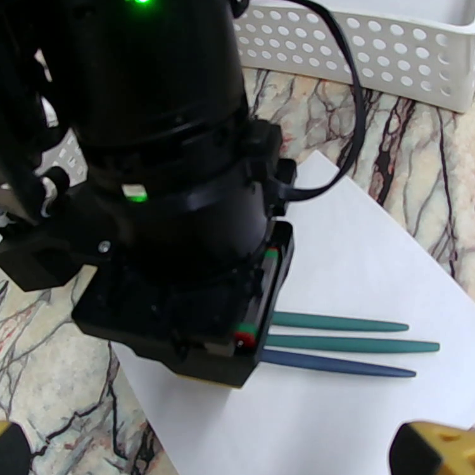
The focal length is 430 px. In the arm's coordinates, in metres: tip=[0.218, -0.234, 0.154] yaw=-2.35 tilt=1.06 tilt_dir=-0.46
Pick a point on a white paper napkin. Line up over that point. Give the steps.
White paper napkin: at (349, 432)
Going straight down, the gripper lands at: (322, 439)
Offset right in the image ≈ 0.015 m
Offset up in the image ≈ 0.002 m
Image right, in the arm's axes = (cos(yaw), sin(yaw)) = (cos(-2.35), sin(-2.35)) = (-0.703, -0.711)
Image up, in the arm's axes = (-sin(yaw), cos(yaw)) = (0.711, -0.703)
Move = offset right * image right + offset up * image up = 0.015 * (-0.703, -0.711) + 0.002 * (0.711, -0.703) = (-0.009, -0.012) m
Target = tip + move = (0.218, -0.234) + (-0.009, -0.012) = (0.209, -0.246) m
Distance to move = sqrt((-0.009)^2 + (-0.012)^2) = 0.015 m
Lined up before moving (within 0.02 m)? 0.015 < 0.02, so yes
